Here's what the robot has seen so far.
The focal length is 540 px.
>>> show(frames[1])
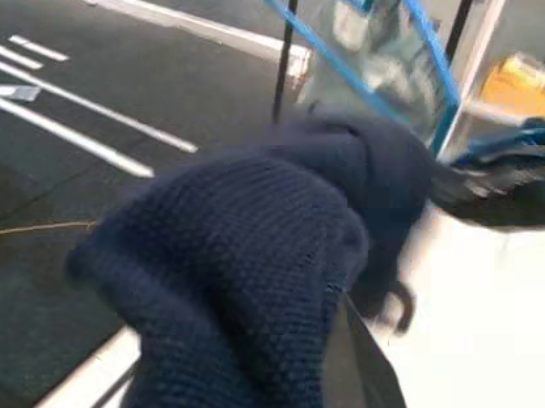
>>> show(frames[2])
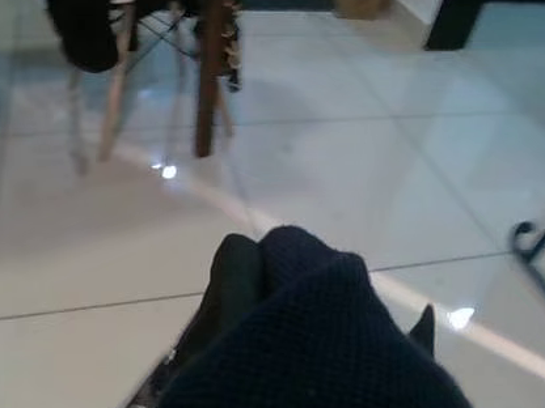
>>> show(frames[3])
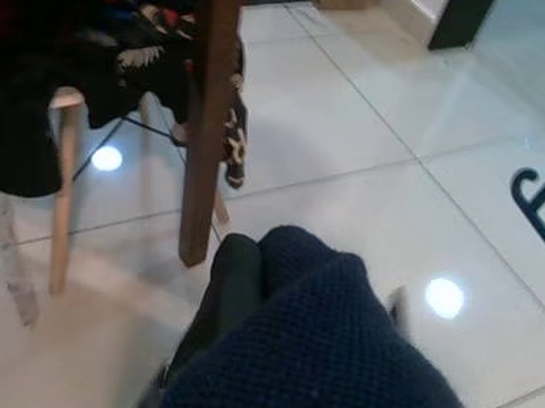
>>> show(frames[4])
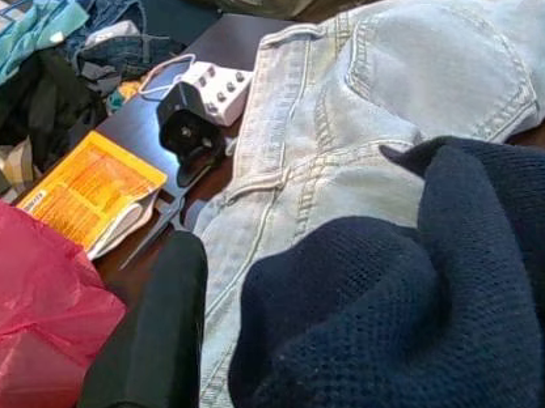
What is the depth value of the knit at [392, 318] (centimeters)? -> 7 centimeters.
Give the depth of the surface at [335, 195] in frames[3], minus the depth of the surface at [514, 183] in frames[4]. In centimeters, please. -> 103 centimeters.
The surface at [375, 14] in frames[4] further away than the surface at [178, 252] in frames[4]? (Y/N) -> Y.
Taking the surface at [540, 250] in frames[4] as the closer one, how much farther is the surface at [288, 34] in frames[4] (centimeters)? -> 31 centimeters.
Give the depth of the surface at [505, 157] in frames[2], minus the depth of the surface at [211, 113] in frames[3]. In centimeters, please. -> 81 centimeters.
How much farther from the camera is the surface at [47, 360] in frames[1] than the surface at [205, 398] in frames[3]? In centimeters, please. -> 82 centimeters.
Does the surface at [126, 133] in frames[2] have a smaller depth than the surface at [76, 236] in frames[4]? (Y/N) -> N.
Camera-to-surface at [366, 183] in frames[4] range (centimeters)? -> 27 centimeters.
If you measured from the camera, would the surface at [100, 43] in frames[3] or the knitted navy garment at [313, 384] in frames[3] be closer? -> The knitted navy garment at [313, 384] in frames[3].
